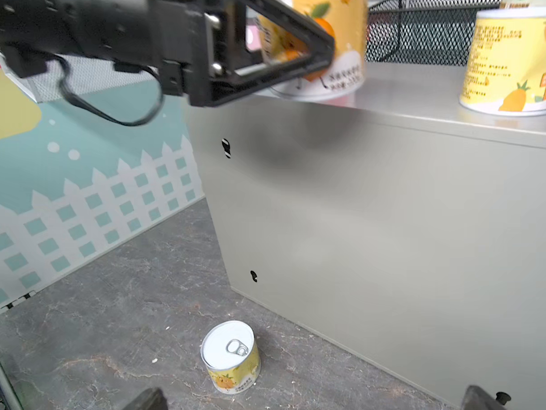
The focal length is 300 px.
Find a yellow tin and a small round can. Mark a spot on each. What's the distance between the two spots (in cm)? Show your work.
Yellow tin: at (525, 41), depth ≈ 21.2 cm
Small round can: at (229, 348), depth ≈ 42.7 cm
Difference across the image ≈ 38.5 cm
Depth difference = 42.7 − 21.2 = 21.5 cm
Total distance = √(difference across the image² + depth difference²) = √(38.5² + 21.5²) = 44.1 cm
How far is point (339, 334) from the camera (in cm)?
46.7
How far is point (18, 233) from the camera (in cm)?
63.1
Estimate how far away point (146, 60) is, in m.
0.19
